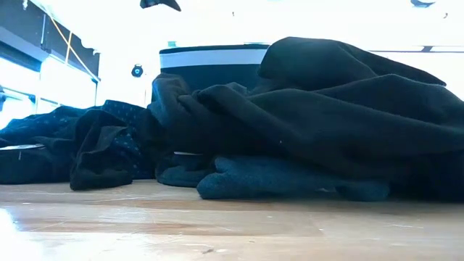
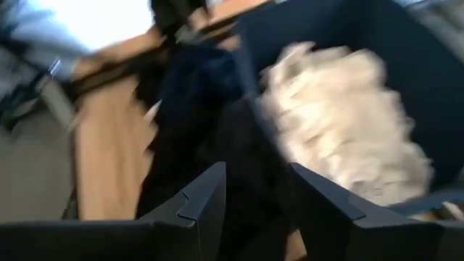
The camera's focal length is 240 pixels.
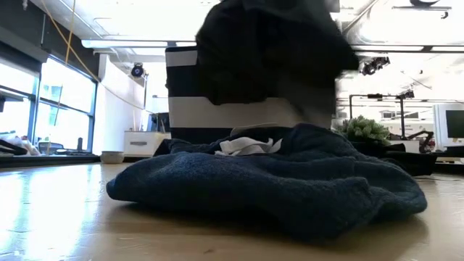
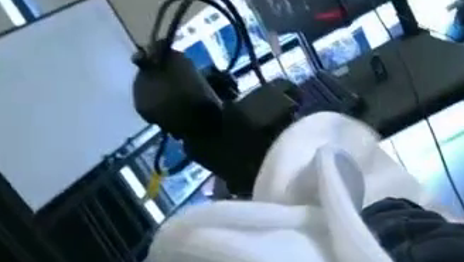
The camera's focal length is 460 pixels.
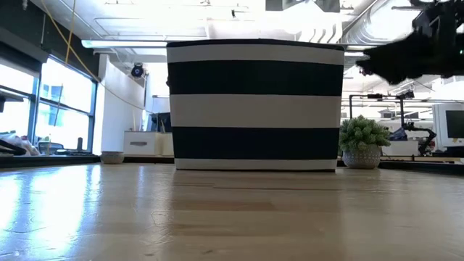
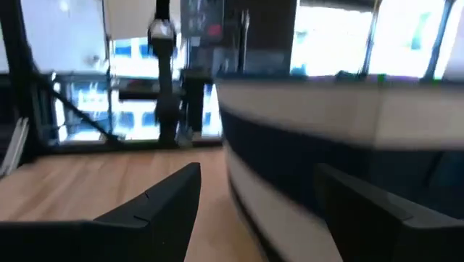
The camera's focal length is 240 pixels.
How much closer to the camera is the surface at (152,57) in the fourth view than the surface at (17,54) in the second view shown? 6.3 inches.
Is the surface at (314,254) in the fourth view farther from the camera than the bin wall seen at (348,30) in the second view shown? No.
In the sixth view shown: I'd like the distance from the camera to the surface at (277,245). 8.9 inches.
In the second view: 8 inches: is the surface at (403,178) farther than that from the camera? Yes.
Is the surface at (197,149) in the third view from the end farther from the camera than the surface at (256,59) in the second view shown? No.
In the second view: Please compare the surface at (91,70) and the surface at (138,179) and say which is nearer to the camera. The surface at (138,179).
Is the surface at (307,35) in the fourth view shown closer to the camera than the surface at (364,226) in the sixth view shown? No.
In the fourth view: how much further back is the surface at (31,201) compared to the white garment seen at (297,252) 105.5 inches.
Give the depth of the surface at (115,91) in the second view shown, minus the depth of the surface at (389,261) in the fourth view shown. 26.5 inches.
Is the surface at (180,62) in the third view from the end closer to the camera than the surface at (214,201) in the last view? Yes.
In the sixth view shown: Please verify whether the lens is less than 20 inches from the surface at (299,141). Yes.
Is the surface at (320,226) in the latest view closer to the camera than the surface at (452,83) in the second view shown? Yes.
